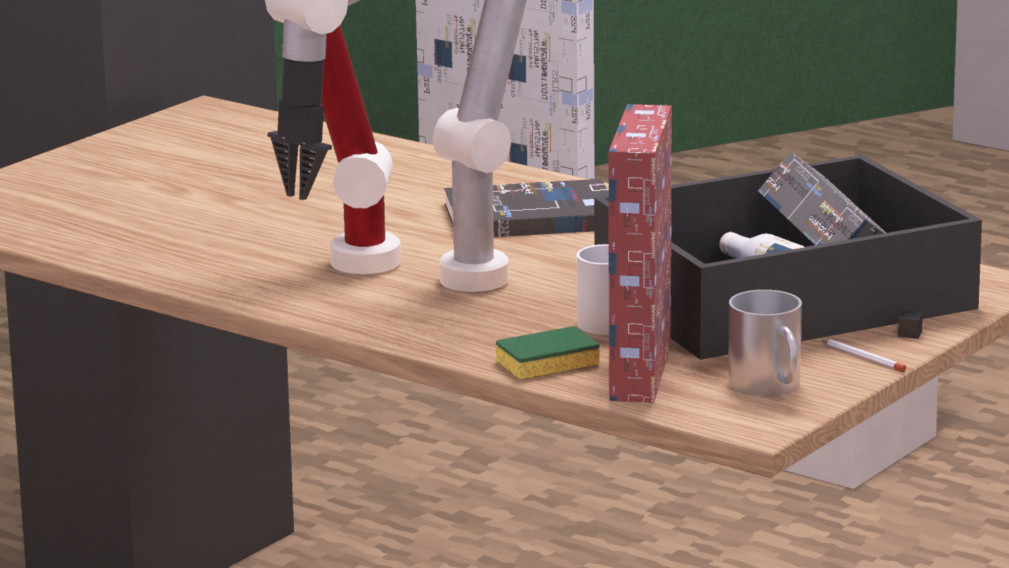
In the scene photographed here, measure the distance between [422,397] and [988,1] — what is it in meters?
1.998

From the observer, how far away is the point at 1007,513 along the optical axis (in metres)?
5.616

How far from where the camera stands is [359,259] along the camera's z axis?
428.2 centimetres

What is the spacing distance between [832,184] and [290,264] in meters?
0.734

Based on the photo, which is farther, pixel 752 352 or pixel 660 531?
pixel 660 531

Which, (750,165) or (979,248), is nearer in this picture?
(979,248)

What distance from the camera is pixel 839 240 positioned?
13.515ft

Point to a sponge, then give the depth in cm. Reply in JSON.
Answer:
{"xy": [547, 353], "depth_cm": 394.4}

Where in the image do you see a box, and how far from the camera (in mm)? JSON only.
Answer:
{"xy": [639, 252], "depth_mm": 3800}

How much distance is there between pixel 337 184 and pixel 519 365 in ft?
1.521

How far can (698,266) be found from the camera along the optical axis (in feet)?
12.983

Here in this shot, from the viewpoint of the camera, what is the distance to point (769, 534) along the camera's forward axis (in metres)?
5.551

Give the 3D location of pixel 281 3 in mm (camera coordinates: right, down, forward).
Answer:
(-270, -339, 3930)

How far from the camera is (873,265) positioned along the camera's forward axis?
4.056 meters

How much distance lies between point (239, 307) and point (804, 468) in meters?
1.831

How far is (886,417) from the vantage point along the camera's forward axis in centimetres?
576.4

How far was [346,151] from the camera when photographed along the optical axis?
4254 millimetres

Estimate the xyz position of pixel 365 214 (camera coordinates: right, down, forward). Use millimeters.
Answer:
(-184, -91, 4281)

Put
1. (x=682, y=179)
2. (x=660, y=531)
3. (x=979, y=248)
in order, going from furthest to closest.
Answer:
(x=682, y=179) → (x=660, y=531) → (x=979, y=248)
